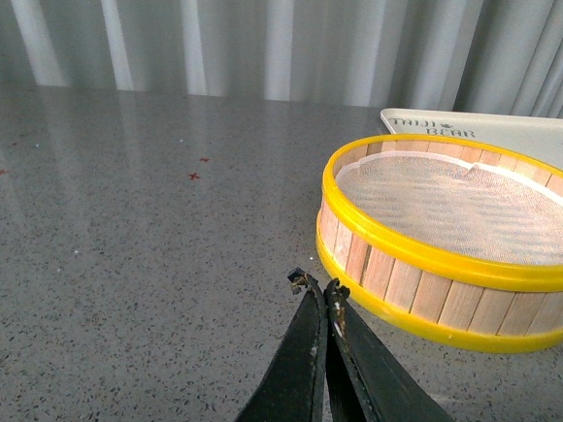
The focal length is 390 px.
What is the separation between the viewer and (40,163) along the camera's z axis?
45.0 centimetres

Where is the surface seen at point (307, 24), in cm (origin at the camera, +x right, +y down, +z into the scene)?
(4.4, -31.9, 66.9)

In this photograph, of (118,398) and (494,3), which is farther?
(494,3)

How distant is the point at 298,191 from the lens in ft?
1.379

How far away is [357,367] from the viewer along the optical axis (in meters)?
0.070

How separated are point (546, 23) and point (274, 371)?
78.4 centimetres

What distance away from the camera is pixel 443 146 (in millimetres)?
397

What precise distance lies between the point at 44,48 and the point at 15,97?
0.340ft

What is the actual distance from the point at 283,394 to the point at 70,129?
1.958 ft

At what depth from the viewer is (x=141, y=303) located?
0.869 ft

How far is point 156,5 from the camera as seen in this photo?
673 millimetres

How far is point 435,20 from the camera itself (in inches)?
25.54

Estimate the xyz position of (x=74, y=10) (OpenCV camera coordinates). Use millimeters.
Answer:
(-368, -356, 688)

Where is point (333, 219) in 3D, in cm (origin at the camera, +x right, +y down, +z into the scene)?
(3.8, 0.7, 28.4)

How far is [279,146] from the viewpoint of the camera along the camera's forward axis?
1.756ft

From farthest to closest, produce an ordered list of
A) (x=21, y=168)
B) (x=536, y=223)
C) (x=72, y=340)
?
(x=21, y=168) > (x=536, y=223) > (x=72, y=340)

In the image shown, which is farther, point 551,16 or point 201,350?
point 551,16

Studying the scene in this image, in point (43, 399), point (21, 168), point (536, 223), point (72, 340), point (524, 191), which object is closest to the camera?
point (43, 399)

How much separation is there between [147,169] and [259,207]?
0.156 m

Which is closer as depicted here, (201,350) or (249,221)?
(201,350)

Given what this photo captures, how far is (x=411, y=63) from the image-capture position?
2.299 ft

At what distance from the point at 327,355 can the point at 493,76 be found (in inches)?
29.75

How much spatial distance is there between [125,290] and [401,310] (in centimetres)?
19.1
